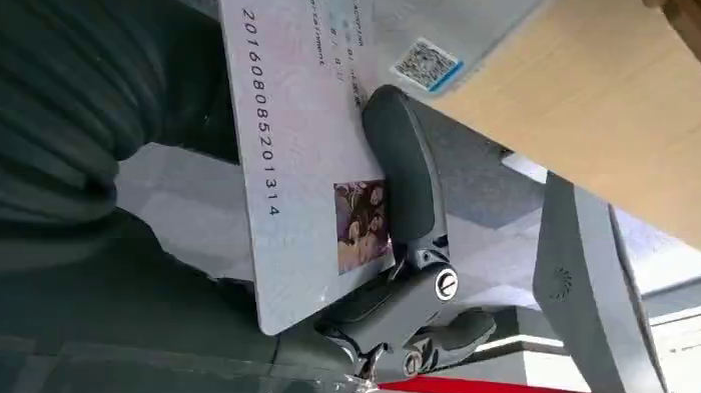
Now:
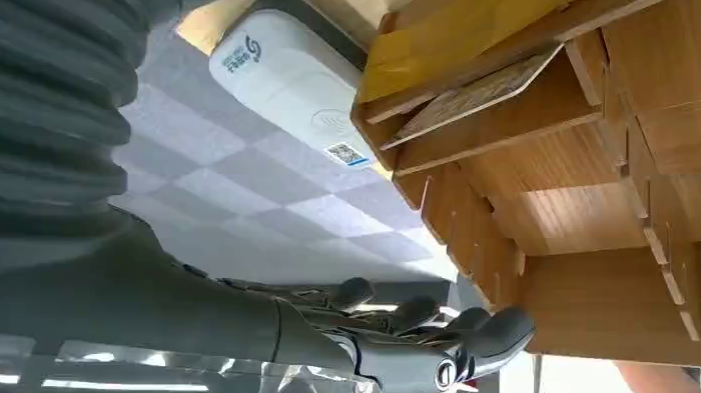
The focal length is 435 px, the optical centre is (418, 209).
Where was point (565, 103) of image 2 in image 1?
out of view
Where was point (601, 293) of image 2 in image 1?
out of view
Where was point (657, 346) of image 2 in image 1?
out of view
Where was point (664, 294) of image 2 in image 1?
out of view
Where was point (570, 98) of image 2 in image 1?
out of view
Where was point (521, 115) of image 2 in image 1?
out of view
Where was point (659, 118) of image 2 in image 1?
out of view
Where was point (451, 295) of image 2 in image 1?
[520, 320]
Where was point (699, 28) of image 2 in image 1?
out of view
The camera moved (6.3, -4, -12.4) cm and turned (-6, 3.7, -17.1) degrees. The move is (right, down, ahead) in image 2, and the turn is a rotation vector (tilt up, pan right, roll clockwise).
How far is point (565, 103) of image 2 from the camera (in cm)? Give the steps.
In image 1: out of view, so can't triangulate
Depth ≈ 15.5 cm
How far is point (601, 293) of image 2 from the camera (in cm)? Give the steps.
In image 1: out of view, so can't triangulate
Depth ≈ 24.0 cm
